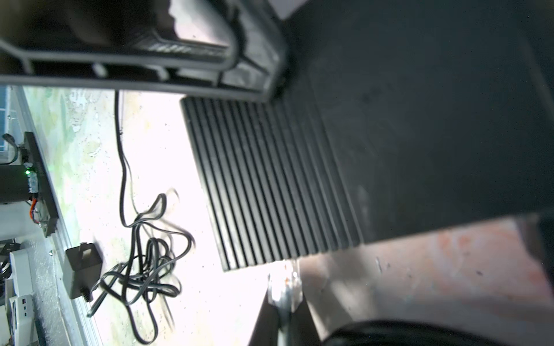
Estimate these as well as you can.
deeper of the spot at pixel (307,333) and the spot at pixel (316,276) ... spot at pixel (316,276)
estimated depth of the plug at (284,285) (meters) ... 0.084
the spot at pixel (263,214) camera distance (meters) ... 0.075
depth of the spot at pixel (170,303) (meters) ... 0.167
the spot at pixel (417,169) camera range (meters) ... 0.070
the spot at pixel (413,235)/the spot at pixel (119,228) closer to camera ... spot at pixel (413,235)
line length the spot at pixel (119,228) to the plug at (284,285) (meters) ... 0.218
